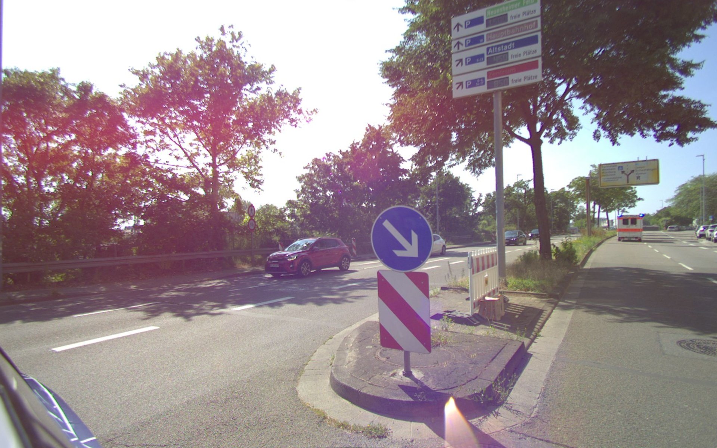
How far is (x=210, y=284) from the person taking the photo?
13.9 m

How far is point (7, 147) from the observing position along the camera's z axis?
12.6 metres

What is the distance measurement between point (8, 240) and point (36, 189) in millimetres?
1931

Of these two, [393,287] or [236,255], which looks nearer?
[393,287]

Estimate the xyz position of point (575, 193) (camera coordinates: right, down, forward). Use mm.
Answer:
(28218, -3561, 47299)

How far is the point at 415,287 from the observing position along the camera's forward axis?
34.9 feet

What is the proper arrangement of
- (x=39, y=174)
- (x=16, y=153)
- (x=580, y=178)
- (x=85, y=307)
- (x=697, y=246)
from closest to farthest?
(x=85, y=307)
(x=16, y=153)
(x=39, y=174)
(x=697, y=246)
(x=580, y=178)

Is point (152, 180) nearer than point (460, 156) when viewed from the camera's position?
No

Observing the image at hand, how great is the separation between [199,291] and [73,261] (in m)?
5.93

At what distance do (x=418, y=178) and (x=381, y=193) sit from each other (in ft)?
13.5

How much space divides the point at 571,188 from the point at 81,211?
50175mm

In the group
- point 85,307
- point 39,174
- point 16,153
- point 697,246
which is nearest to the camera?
point 85,307

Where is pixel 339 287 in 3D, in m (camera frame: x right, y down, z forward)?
(-0.41, 1.91, 11.37)

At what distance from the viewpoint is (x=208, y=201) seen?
19.6 meters

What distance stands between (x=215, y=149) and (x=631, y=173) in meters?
35.5

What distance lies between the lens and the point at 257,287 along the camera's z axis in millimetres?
12442

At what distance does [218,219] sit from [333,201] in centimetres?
1089

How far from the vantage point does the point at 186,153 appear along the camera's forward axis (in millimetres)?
21290

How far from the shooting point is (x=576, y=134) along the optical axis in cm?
1425

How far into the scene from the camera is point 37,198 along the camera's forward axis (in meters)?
14.2

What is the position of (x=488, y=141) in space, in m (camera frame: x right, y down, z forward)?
(6.85, -3.99, 18.87)

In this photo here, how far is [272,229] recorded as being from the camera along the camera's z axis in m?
22.9

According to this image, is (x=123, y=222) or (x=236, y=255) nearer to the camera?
(x=123, y=222)
